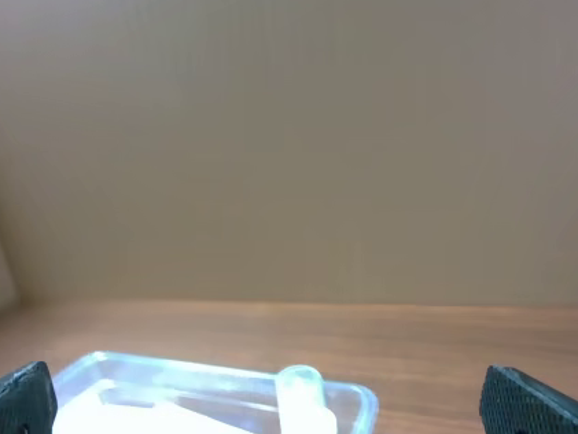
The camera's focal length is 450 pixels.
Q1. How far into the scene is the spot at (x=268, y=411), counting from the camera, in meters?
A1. 0.389 m.

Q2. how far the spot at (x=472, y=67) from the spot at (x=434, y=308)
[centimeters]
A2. 32.4 cm.

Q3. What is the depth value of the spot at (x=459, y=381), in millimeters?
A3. 478 mm.

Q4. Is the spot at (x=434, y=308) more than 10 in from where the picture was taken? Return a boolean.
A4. True

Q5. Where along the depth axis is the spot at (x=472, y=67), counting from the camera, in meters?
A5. 0.524 m.

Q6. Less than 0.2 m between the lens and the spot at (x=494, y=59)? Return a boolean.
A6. False

